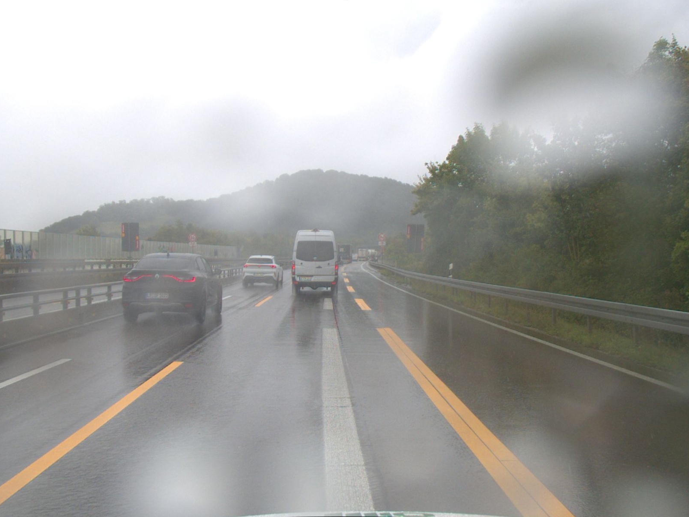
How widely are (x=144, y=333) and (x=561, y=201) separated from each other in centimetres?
1686

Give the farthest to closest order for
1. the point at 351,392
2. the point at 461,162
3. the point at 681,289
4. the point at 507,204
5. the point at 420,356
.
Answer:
the point at 461,162 > the point at 507,204 > the point at 681,289 > the point at 420,356 > the point at 351,392

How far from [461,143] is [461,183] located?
97.3 inches

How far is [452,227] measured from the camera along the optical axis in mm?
44925

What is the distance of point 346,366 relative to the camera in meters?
9.85

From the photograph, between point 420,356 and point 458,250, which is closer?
point 420,356

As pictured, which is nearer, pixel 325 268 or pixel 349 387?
pixel 349 387

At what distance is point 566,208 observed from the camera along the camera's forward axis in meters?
25.3

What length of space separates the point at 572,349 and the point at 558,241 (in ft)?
57.8

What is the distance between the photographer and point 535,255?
27.6 meters

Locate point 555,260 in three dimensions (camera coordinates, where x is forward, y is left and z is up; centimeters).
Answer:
(2645, -802, -7)

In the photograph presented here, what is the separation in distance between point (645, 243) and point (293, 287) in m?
14.0

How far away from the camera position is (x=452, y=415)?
267 inches

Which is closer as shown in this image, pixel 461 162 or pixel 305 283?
pixel 305 283

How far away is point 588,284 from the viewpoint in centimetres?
2327

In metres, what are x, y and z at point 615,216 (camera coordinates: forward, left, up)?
(21.85, -8.49, 1.26)

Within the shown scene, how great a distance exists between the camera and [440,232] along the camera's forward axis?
167 ft

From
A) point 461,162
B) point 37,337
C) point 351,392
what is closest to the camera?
point 351,392

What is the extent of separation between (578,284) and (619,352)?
12114 millimetres

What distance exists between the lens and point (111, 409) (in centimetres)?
692

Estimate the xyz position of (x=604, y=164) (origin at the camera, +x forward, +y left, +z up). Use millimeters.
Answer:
(22256, -8335, 2858)

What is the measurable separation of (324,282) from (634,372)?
19683mm

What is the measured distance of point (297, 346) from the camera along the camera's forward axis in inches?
1116
